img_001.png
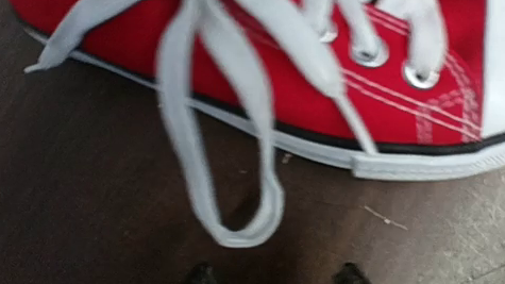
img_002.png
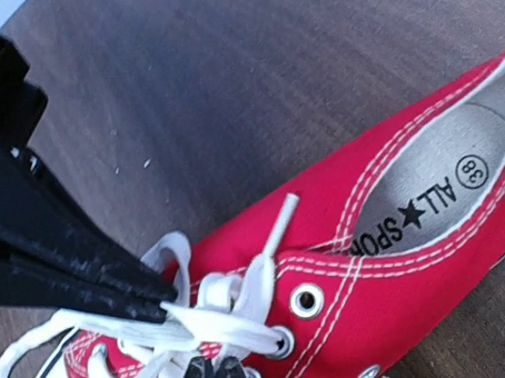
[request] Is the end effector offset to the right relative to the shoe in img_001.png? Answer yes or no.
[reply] No.
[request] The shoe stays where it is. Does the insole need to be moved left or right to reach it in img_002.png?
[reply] Left.
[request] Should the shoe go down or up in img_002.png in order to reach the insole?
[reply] Up.
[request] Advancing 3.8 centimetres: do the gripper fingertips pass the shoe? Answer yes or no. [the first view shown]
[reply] Yes.
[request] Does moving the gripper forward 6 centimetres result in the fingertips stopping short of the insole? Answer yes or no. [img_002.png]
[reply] No.
